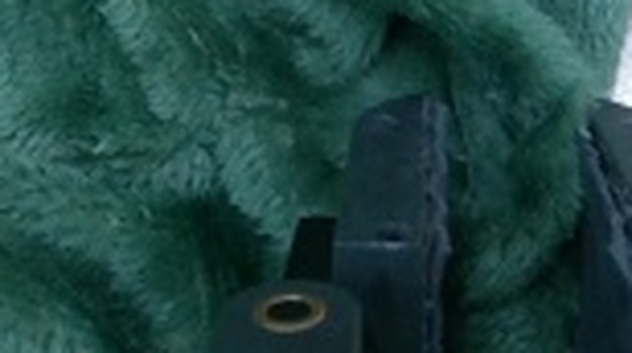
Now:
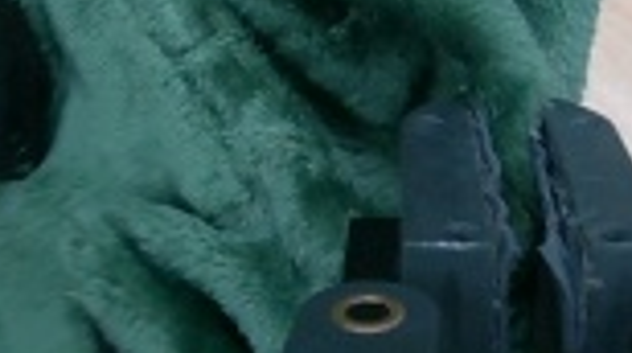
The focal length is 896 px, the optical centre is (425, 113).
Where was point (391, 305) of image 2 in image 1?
on the gripper
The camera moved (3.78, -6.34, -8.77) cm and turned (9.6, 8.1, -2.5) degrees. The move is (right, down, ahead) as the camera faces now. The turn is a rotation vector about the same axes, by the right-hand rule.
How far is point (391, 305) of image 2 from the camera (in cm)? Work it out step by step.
In image 1: it moves with the camera, so can't triangulate
Depth ≈ 7.2 cm
